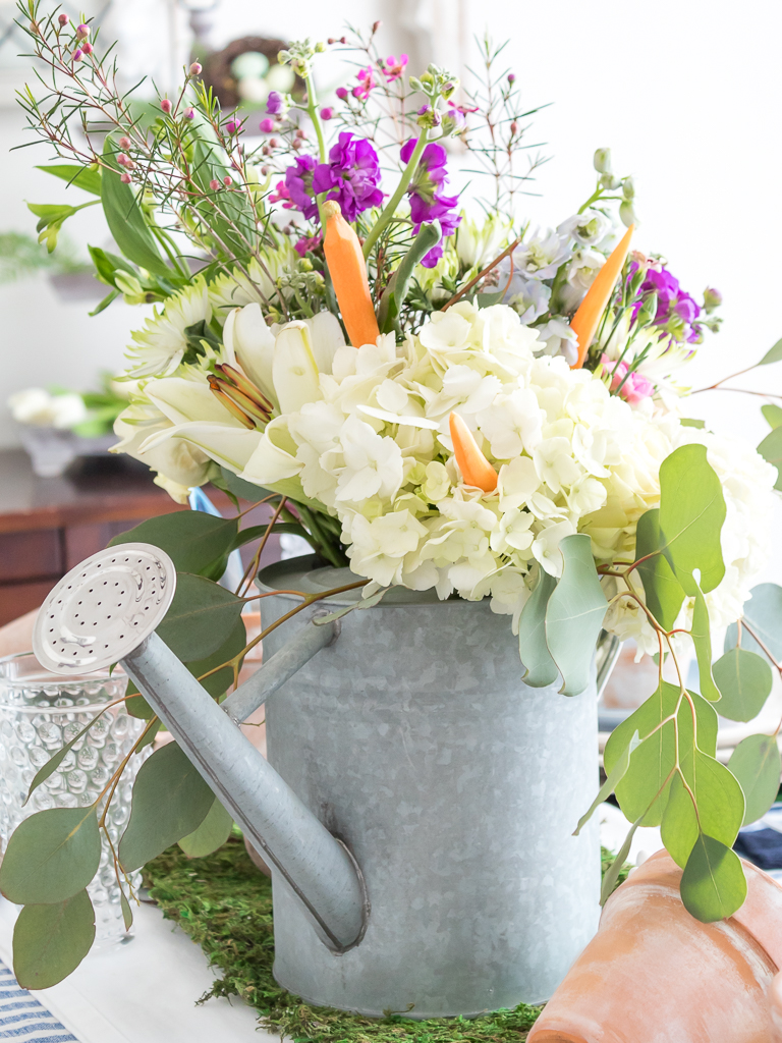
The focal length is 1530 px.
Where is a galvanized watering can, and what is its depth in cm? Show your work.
Pixel: (380, 785)
Endpoints: (104, 552), (575, 952)
Size in pixels = √((575 - 104)² + (952 - 552)²) = 618 px
Physical size ≈ 34.1 cm
Distance from the camera = focal length × physical size / size in pixels = 1530 × 34.1 / 618 = 84.4 cm
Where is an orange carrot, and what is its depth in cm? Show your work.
Pixel: (349, 276)
Endpoints: (330, 200), (366, 343)
Size in pixels = √((366 - 330)² + (343 - 200)²) = 147 px
Physical size ≈ 7.9 cm
Distance from the camera = focal length × physical size / size in pixels = 1530 × 7.9 / 147 = 82.2 cm
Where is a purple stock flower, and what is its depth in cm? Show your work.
Pixel: (431, 196)
Endpoints: (416, 139), (434, 266)
Size in pixels = √((434 - 416)² + (266 - 139)²) = 128 px
Physical size ≈ 7.0 cm
Distance from the camera = focal length × physical size / size in pixels = 1530 × 7.0 / 128 = 83.7 cm
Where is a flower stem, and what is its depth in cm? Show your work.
Pixel: (396, 194)
Endpoints: (364, 256), (426, 131)
Size in pixels = √((426 - 364)² + (256 - 131)²) = 140 px
Physical size ≈ 7.5 cm
Distance from the camera = focal length × physical size / size in pixels = 1530 × 7.5 / 140 = 82.0 cm
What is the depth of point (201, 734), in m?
0.757
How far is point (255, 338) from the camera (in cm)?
83.8
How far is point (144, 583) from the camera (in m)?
0.738
